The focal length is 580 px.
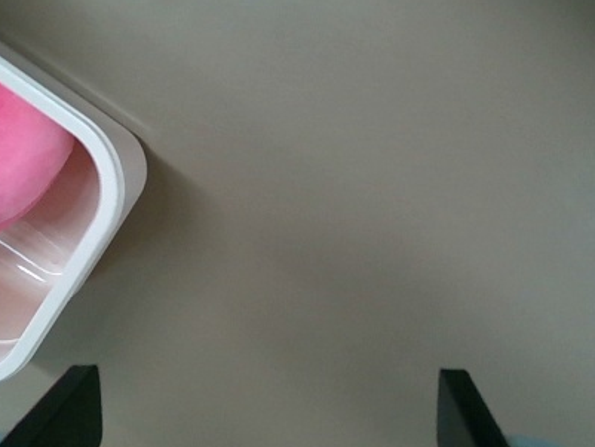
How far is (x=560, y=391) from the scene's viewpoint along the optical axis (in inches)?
22.25

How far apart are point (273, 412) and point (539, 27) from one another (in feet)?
1.468

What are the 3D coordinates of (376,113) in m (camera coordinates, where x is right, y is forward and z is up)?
(0.073, 0.524, 0.102)

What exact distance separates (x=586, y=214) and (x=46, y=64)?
527 mm

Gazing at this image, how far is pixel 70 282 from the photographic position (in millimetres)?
419

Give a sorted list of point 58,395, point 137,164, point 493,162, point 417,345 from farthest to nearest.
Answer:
point 417,345, point 493,162, point 137,164, point 58,395

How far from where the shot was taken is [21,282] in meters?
0.568

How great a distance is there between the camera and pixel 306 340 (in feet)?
1.886

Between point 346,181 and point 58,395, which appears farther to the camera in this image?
point 346,181

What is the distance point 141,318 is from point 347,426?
232 millimetres

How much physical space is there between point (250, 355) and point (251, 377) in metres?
0.023

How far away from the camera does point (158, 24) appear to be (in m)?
0.522

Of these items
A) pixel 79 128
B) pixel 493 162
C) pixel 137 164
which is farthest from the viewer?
pixel 493 162

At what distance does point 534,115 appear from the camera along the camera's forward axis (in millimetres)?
513

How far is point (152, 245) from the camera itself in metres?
0.567

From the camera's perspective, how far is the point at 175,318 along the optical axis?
58.1 centimetres

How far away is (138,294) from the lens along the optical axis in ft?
1.897

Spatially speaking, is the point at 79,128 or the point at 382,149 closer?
the point at 79,128

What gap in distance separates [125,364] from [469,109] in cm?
42.0

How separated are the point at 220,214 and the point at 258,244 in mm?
47

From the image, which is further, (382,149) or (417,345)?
(417,345)

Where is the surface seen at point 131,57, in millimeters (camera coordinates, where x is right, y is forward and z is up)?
(-156, 530, 156)

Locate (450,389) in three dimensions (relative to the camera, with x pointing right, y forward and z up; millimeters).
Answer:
(37, 141, -40)
